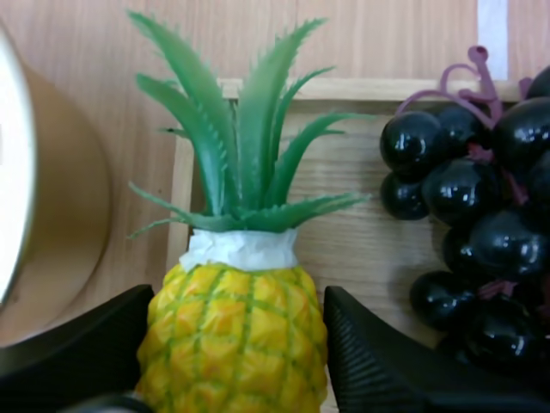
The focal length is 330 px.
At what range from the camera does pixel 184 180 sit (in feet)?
0.43

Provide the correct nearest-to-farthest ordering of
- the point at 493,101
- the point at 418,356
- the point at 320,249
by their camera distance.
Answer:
the point at 418,356, the point at 493,101, the point at 320,249

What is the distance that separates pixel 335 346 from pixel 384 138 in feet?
0.22

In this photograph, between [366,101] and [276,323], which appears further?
[366,101]

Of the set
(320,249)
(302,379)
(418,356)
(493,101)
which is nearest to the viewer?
(418,356)

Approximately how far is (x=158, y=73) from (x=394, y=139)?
12.0 centimetres

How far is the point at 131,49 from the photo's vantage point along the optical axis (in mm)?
165

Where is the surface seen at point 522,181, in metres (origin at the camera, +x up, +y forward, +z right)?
(0.007, 0.089, 0.065)

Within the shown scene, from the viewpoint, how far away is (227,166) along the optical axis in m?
0.09

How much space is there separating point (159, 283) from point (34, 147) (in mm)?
83

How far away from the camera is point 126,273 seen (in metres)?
0.16

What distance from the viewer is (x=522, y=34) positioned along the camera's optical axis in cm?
14.2

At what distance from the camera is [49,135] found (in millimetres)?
110

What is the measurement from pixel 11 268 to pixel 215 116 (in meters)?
0.07

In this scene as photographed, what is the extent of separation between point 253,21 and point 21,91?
10.7 centimetres

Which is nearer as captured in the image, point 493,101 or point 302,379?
point 302,379

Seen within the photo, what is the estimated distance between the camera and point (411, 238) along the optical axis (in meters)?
0.13

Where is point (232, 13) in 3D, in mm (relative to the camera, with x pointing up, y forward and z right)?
(95, 160, -23)

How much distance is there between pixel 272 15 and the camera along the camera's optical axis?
0.16m

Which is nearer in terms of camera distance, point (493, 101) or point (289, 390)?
point (289, 390)

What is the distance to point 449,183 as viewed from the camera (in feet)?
0.32

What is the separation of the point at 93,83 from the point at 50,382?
0.15 meters

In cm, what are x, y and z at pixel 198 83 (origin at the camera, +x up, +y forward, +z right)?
(3.4, 9.0, -2.2)
